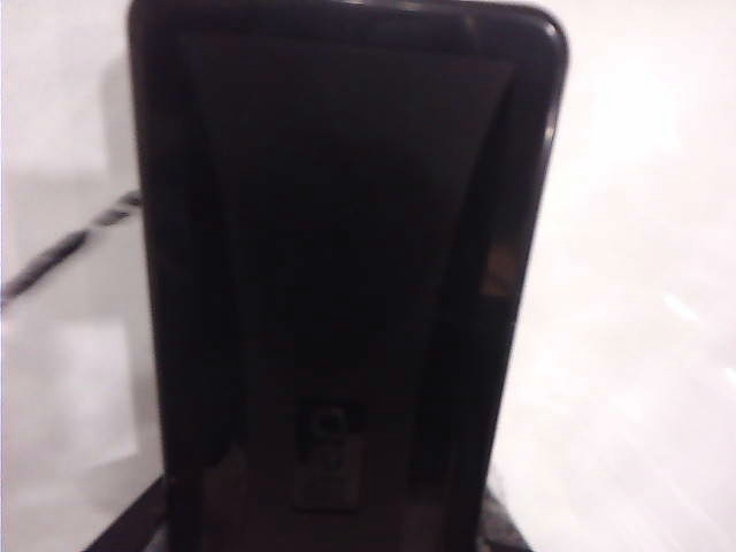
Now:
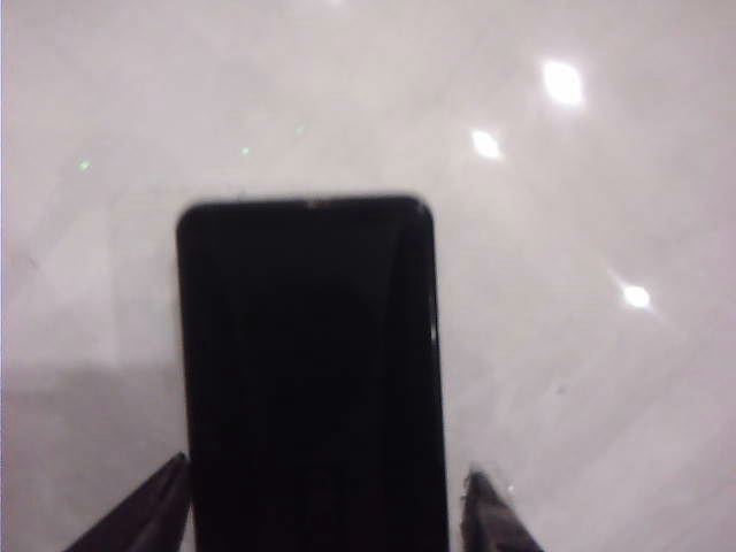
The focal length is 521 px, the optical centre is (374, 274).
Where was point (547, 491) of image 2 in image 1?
out of view
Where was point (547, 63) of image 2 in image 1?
out of view
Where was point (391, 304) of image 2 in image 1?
moved
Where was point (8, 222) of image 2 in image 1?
out of view
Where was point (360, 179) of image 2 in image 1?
out of view
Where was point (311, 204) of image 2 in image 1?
moved
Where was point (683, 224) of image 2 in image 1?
out of view
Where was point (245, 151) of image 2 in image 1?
out of view
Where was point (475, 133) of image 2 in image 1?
out of view
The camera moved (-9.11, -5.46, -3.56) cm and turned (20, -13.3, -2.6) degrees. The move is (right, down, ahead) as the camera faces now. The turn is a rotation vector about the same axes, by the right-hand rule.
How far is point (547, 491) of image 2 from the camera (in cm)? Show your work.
In image 1: out of view, so can't triangulate
Depth ≈ 13.6 cm
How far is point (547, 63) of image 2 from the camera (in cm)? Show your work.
In image 1: out of view, so can't triangulate
Depth ≈ 13.4 cm
